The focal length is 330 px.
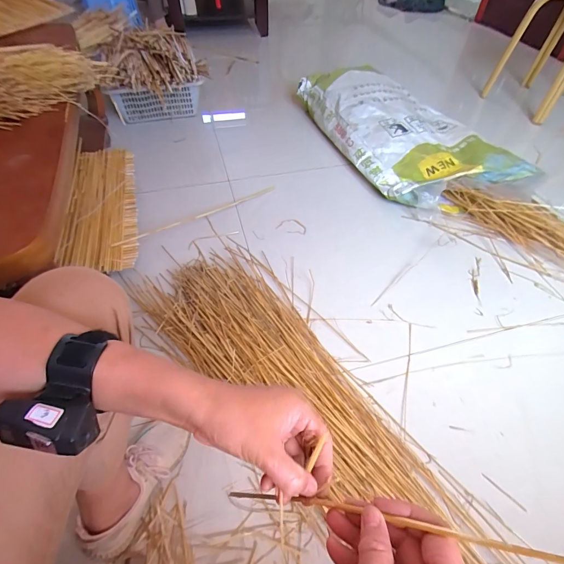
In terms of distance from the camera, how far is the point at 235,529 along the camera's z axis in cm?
56.5

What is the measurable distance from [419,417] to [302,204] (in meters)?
0.718

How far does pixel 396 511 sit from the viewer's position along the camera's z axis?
22.3 cm

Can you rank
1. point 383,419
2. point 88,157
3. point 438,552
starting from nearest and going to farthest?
point 438,552
point 383,419
point 88,157

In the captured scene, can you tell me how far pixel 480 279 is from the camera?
926 mm

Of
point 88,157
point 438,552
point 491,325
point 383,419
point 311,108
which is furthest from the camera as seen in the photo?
point 311,108

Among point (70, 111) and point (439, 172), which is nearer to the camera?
point (70, 111)

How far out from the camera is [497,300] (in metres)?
0.883

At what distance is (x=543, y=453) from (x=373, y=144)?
1.027 meters

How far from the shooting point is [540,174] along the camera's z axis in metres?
1.090

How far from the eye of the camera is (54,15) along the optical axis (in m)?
1.008

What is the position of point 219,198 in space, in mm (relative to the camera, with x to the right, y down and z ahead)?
(-223, -301, 1177)

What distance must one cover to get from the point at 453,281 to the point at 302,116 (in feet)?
3.688

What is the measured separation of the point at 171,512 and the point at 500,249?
1.082m

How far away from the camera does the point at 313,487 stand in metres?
0.252

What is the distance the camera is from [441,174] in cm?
111.5

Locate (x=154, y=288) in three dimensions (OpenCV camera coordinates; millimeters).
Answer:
(-320, 16, 819)

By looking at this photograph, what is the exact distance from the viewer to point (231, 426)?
252 millimetres

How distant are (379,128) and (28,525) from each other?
4.485 ft

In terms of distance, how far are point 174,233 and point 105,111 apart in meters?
0.699

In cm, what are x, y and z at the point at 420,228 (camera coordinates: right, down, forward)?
(44.4, -17.1, 104.6)

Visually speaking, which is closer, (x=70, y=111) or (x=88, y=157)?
(x=70, y=111)

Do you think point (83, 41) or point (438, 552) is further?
point (83, 41)
